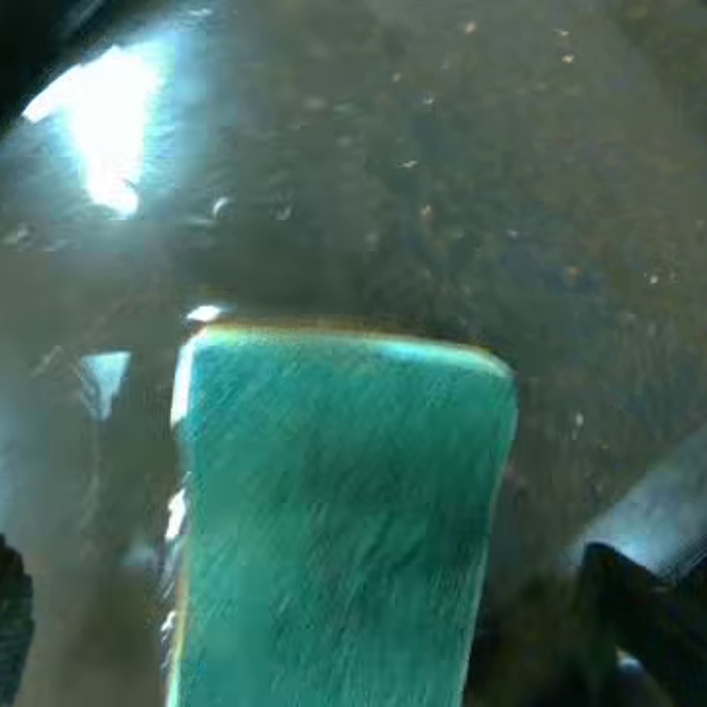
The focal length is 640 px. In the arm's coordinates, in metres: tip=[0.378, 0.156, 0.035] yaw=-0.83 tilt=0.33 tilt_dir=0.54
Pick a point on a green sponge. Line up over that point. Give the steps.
Green sponge: pixel (340, 513)
Going straight down, the gripper lands at: (291, 549)
Error right in the picture ≈ 0.007 m
Error up in the picture ≈ 0.007 m
Picture right, in the arm's axes = (cos(yaw), sin(yaw)) = (cos(-0.83), sin(-0.83)) = (0.675, -0.738)
Picture up, in the arm's axes = (-sin(yaw), cos(yaw)) = (0.738, 0.675)
Move = error right × picture right + error up × picture up = 0.007 × (0.675, -0.738) + 0.007 × (0.738, 0.675) = (0.010, 0.000) m
Goal = tip + move = (0.378, 0.156) + (0.010, 0.000) = (0.388, 0.156) m
Length of the move = √(0.010² + 0.000²) = 0.010 m
Lined up already (within 0.02 m)? 0.010 < 0.02, so yes
